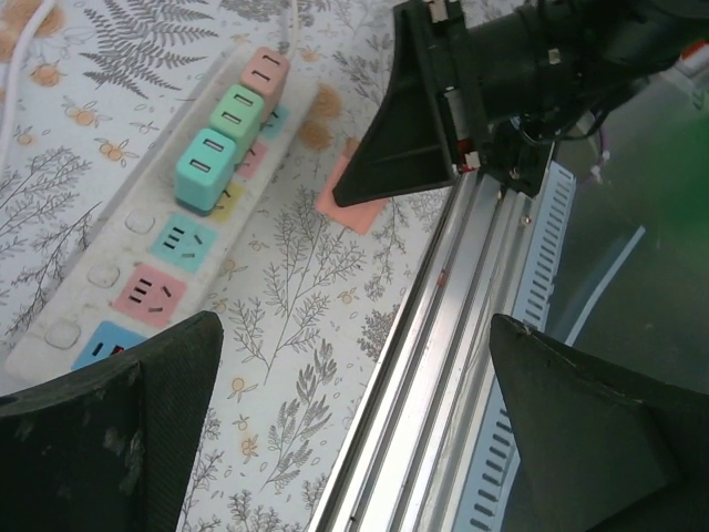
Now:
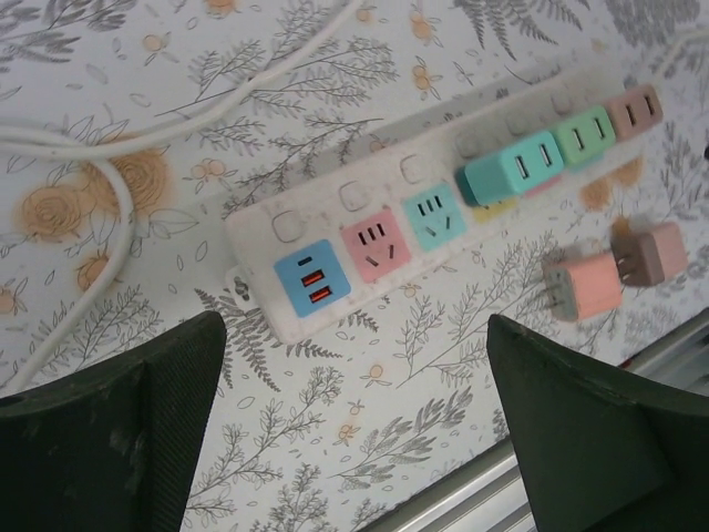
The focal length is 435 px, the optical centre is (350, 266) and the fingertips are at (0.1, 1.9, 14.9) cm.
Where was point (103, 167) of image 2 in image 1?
out of view
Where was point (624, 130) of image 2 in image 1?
[263, 88]
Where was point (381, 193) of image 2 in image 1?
[125, 256]
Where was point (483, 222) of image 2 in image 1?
[226, 219]
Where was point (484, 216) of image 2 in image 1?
[224, 214]
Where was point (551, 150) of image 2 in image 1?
[216, 138]
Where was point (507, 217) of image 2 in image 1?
[244, 202]
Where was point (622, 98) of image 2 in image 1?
[247, 68]
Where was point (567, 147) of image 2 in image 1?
[227, 129]
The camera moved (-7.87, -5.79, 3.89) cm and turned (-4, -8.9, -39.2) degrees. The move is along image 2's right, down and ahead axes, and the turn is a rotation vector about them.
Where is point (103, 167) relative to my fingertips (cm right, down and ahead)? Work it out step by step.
Match in image 1: out of view, so can't triangulate
Depth ≈ 23.0 cm
Right of the camera ≈ -13.2 cm
Down from the camera ≈ -5.3 cm
Offset = (right, down, depth) − fingertips = (-13.2, -5.3, 23.0) − (0.1, 1.9, 14.9) = (-13.3, -7.2, 8.1) cm
Between the fingers? no
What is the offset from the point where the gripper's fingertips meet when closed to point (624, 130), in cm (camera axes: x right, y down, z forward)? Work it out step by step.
Match in image 1: (263, 88)
Lens distortion: small
Corrected for the turn = (263, 88) rotated by (4, 8.9, 39.2) degrees = (471, 60)
Shift in x = 471 − 624 = -153 px
Pixels from centre = 471 − 350 = 121 px
Depth = (focal length × move right − pixels from centre × move ahead) / shift = (435 × (-7.87) − 121 × 3.89) / (-153) = (-3423.45 − 470.69) / (-153) = -3894.14 / (-153) = 25.5 cm
Right of the camera ≈ 16.3 cm
Down from the camera ≈ -8.1 cm
Offset = (right, down, depth) − fingertips = (16.3, -8.1, 25.5) − (0.1, 1.9, 14.9) = (16.2, -10.0, 10.6) cm
Between the fingers? no
